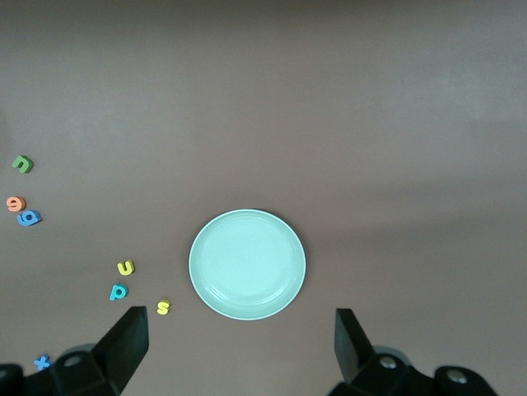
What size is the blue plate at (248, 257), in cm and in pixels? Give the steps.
True span: about 19.7 cm
Edges: (189, 264), (305, 264)
Span in the image = 305 - 189 = 116 px
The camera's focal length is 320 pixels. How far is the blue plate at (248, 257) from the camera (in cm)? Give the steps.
Distance = focal length * true span / span in the image = 320 * 19.7 / 116 = 54.3 cm
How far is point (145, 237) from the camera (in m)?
0.558
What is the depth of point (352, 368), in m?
0.120
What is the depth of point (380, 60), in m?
0.504
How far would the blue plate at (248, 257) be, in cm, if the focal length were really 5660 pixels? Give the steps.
Distance = focal length * true span / span in the image = 5660 * 19.7 / 116 = 961.2 cm
